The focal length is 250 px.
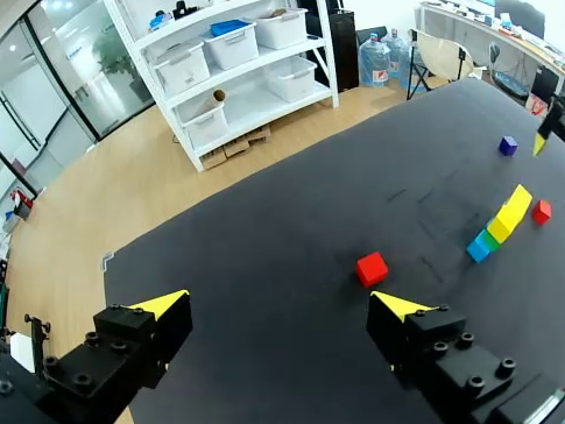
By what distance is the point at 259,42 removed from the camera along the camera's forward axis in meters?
1.310

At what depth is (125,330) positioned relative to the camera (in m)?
0.062

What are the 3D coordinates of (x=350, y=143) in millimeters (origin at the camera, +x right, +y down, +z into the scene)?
(129, -129, 444)

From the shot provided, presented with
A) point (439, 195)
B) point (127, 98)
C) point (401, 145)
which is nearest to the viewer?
point (439, 195)

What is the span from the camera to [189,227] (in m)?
0.404

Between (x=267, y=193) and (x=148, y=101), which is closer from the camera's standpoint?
(x=267, y=193)

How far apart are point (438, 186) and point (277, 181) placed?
0.281 meters

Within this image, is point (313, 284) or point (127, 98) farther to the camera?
point (127, 98)

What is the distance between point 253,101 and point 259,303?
1.615 meters

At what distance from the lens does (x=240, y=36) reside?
1.056m

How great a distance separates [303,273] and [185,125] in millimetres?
1293

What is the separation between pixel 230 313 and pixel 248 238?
4.67 inches

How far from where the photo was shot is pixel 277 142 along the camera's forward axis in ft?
5.203

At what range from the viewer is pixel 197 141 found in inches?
57.23

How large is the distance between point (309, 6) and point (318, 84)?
2.029 ft

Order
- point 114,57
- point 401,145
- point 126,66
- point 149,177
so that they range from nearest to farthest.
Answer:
1. point 401,145
2. point 149,177
3. point 114,57
4. point 126,66

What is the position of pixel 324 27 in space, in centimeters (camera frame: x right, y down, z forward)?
(26.6, -113.8, 118.8)

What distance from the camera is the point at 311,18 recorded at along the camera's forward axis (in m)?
1.295

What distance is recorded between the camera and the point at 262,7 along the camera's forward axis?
128.2 centimetres

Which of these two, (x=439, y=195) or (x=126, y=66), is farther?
(x=126, y=66)

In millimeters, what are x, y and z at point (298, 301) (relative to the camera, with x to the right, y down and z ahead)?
(21, 115, 303)

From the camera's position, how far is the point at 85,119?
2043mm

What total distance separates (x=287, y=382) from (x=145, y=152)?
2167 mm
